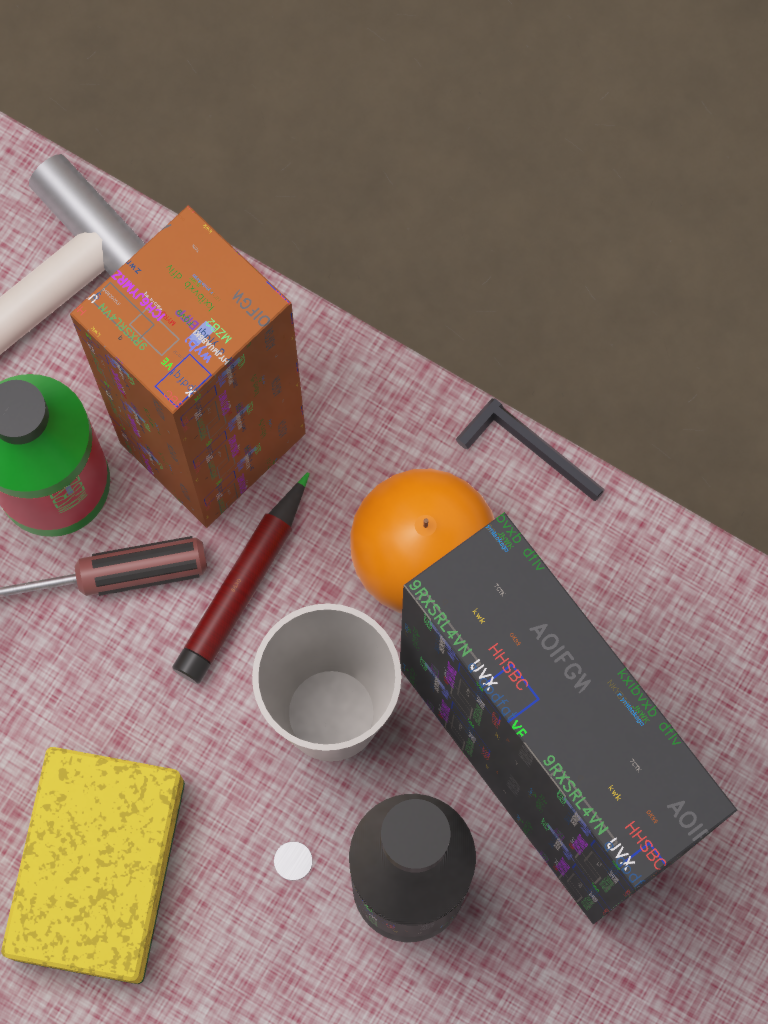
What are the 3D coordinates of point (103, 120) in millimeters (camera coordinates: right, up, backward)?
(-259, 362, -2062)

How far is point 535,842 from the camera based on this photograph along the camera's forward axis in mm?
1176

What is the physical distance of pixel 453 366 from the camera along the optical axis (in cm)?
200.1

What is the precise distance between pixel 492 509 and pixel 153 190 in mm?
898

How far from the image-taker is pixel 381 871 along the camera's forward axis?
1018mm

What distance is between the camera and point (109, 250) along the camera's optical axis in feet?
4.110

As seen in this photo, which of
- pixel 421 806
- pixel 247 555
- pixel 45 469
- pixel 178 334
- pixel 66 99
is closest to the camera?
pixel 421 806

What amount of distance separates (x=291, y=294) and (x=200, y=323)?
23.5 centimetres

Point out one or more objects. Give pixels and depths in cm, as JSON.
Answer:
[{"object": "bottle", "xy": [48, 457], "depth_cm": 113.6}, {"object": "sponge", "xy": [94, 865], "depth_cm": 115.6}]

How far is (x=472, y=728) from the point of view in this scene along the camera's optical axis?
1.116m

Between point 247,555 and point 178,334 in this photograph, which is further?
point 247,555

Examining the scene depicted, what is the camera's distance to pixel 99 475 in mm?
1204

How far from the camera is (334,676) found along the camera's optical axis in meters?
1.212

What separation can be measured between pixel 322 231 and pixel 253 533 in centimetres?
85.4

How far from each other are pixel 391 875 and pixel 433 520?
22.1 centimetres

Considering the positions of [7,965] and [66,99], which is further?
[66,99]

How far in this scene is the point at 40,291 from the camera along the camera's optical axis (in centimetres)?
124.6

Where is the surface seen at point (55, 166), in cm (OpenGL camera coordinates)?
(-18.6, 19.6, -126.4)
